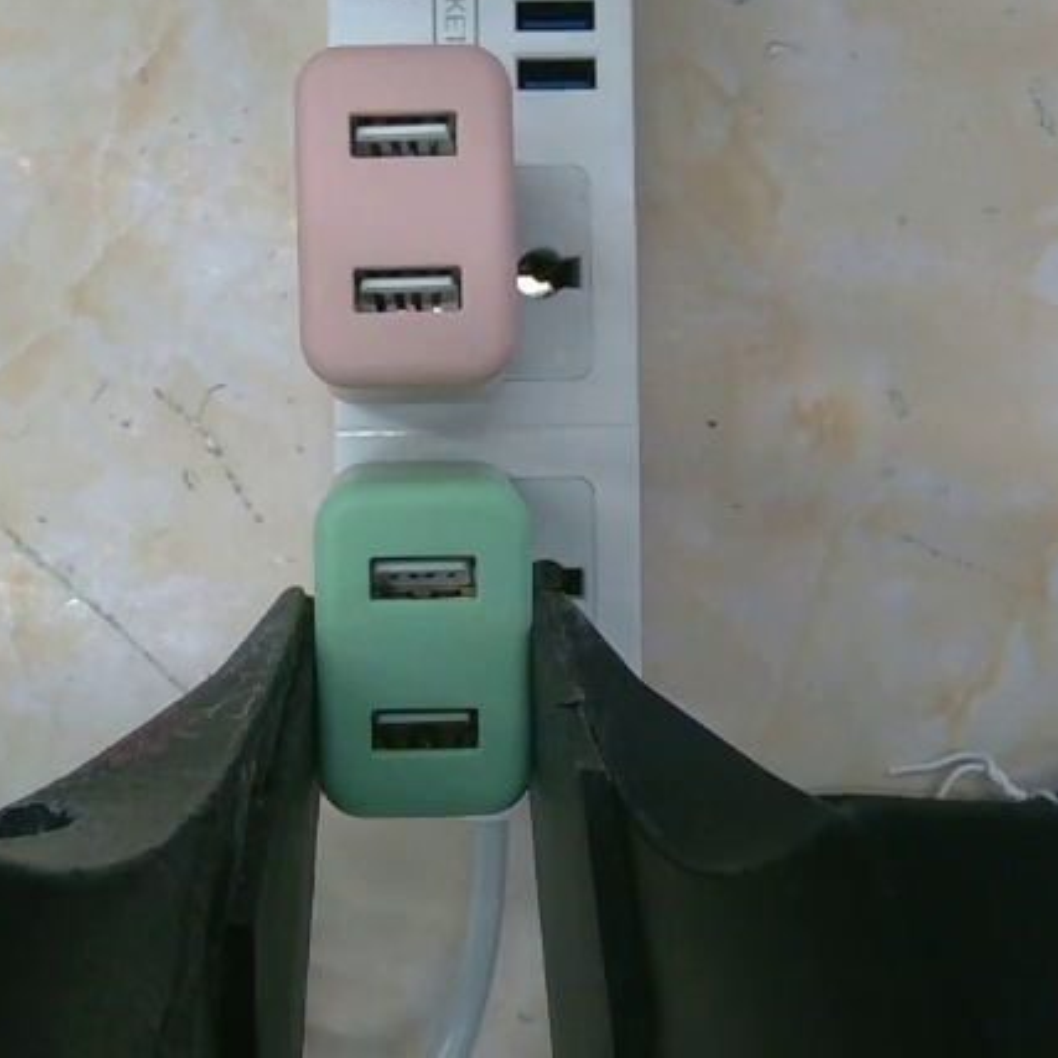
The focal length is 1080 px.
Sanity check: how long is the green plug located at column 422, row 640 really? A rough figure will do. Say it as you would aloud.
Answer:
forty-one millimetres
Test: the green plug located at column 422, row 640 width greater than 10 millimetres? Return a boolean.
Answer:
true
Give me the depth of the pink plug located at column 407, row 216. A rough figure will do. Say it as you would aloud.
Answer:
one hundred twenty-three millimetres
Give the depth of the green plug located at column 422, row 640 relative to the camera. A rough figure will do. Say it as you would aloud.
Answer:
one hundred twenty-four millimetres
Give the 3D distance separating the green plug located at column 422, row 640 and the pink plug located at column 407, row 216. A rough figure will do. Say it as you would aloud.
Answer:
forty-nine millimetres
